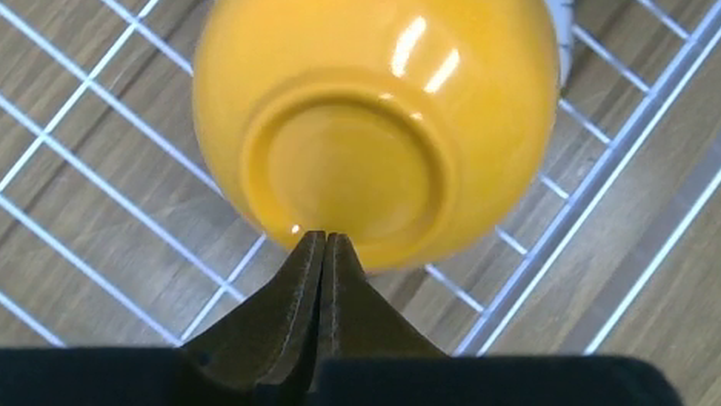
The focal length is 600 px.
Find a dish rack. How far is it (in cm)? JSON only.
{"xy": [42, 205], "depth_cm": 25.6}
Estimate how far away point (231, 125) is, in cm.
15.0
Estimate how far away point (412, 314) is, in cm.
26.7
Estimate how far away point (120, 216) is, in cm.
25.9
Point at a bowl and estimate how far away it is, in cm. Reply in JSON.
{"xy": [383, 56], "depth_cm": 13.3}
